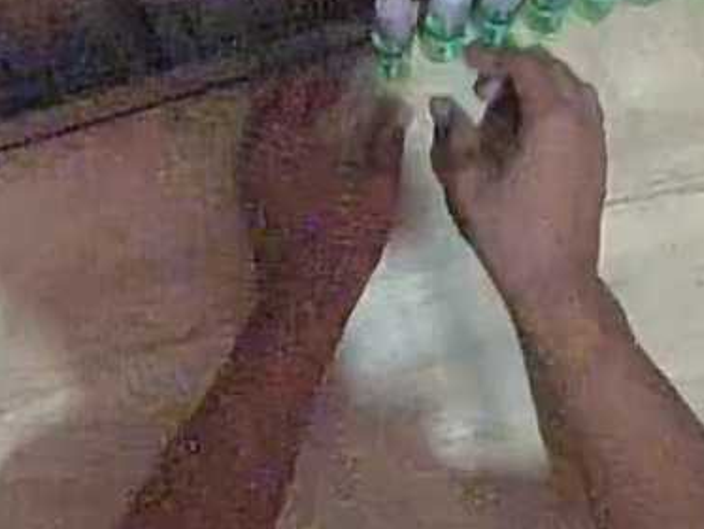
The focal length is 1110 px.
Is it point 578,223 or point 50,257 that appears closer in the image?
point 578,223

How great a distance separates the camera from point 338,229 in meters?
0.589

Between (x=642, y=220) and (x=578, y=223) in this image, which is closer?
(x=578, y=223)

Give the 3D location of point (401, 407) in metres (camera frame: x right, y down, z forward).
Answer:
(0.026, 0.077, 0.600)

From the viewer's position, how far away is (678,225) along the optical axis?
1.993 feet

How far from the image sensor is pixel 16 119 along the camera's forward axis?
0.615m

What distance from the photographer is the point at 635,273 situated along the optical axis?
23.67 inches

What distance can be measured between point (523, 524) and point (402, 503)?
2.63 inches

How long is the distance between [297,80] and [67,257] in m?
0.158

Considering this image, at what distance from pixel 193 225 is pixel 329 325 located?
3.86 inches

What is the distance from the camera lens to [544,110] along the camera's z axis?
1.836 ft

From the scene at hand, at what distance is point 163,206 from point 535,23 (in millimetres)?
229

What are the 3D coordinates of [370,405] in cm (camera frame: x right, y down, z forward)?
(1.0, 7.6, 60.0)

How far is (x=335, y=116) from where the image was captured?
600 millimetres

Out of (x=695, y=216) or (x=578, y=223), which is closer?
(x=578, y=223)

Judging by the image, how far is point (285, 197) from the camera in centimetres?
60.0

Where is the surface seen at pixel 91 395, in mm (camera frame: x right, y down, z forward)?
(-138, 70, 594)

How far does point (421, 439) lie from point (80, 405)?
0.183 meters

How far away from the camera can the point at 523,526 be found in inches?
23.67

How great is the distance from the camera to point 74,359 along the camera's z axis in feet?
1.967

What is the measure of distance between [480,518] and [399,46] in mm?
255
